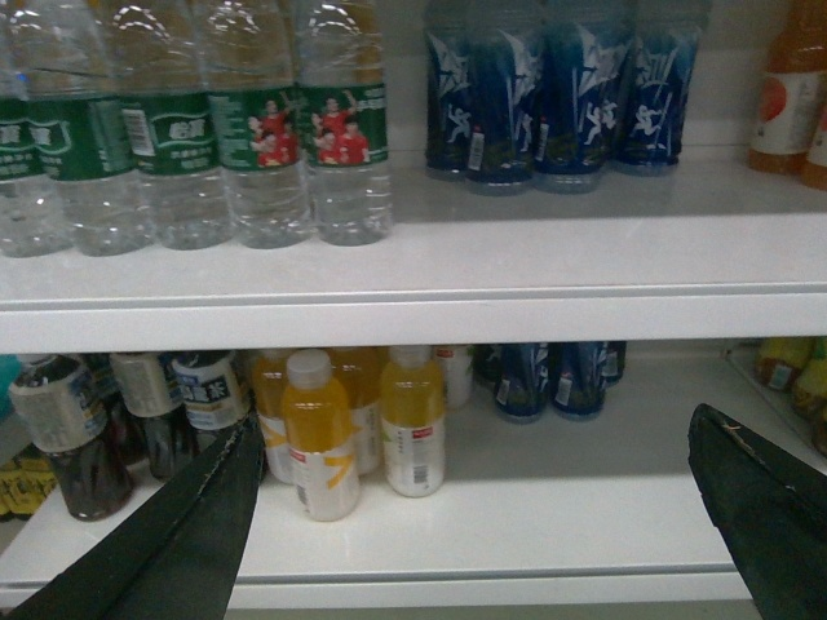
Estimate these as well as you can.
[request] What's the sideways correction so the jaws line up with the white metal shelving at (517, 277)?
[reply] Right 0.056 m.
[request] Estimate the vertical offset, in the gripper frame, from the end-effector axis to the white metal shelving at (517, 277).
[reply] Down 0.085 m.
